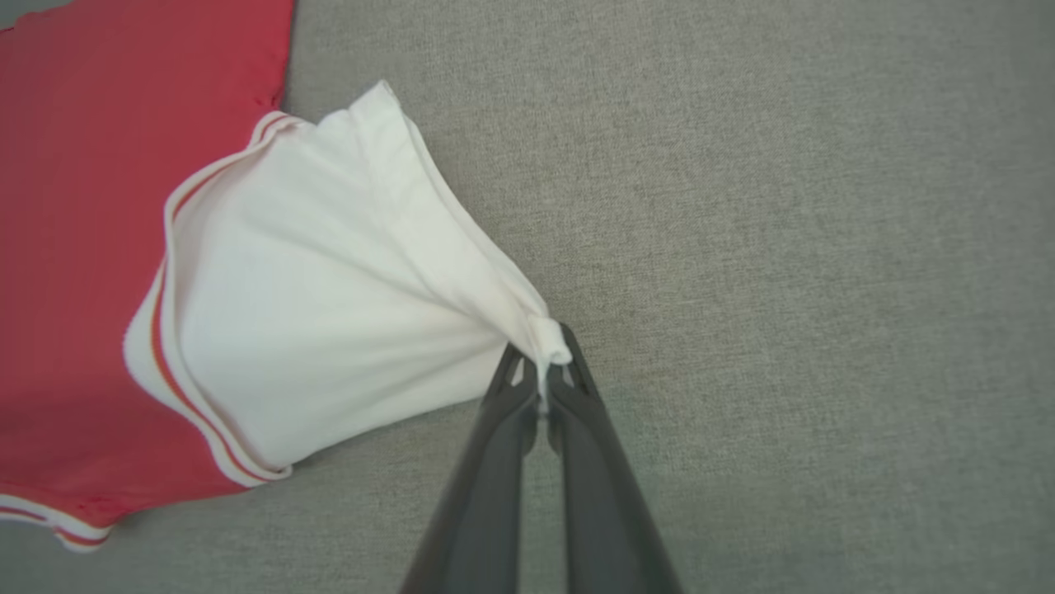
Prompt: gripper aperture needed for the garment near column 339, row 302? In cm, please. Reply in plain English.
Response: I'd put it at 11.0 cm.

